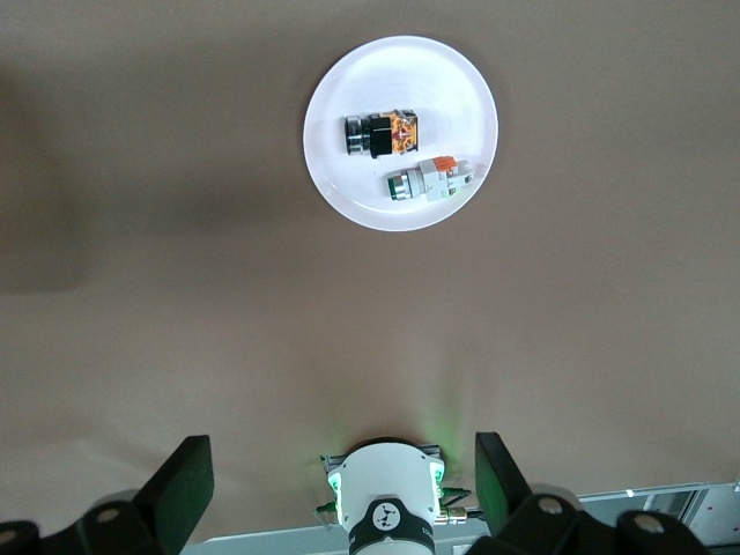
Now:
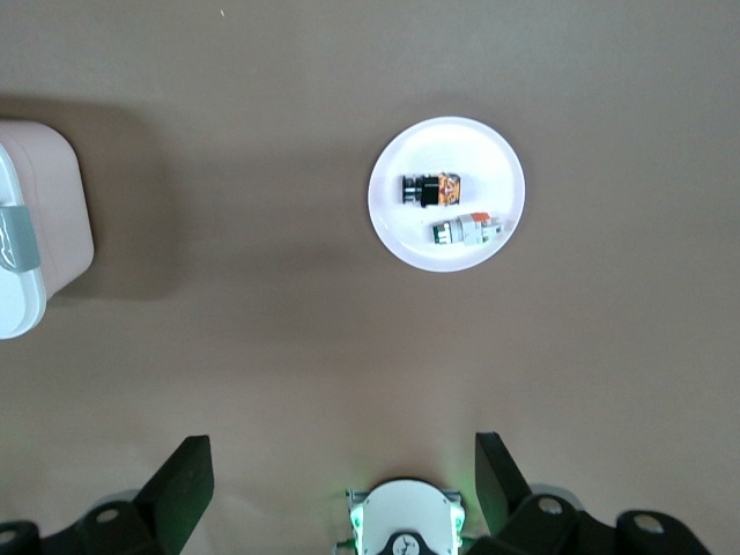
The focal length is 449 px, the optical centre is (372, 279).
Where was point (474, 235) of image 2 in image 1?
[439, 188]
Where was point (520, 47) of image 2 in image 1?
out of view
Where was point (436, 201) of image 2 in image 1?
[389, 149]
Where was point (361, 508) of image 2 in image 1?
[338, 473]
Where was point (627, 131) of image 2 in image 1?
[623, 38]
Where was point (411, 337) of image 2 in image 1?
[373, 302]
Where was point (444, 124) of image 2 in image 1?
[392, 46]
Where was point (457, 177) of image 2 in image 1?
[413, 116]
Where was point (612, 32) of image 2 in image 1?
out of view
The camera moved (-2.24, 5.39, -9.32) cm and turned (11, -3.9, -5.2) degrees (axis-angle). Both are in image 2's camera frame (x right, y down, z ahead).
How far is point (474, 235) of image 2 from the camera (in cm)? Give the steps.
Match in image 1: (439, 188)
Lens distortion: small
Corrected for the turn = (439, 188) rotated by (-11, 3.9, 5.2) degrees = (473, 282)
Parallax in y = 282 - 235 = 47 px
Pixels from centre = 282 - 279 = 3 px
Depth = (focal length * move down - pixels from centre * move ahead) / parallax = (449 * 5.39 - 3 * (-9.32)) / 47 = (2420.11 - (-27.96)) / 47 = 2448.07 / 47 = 52.1 cm
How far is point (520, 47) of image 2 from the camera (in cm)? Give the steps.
Match in image 1: out of view, so can't triangulate
Depth by eye ≈ 48.3 cm
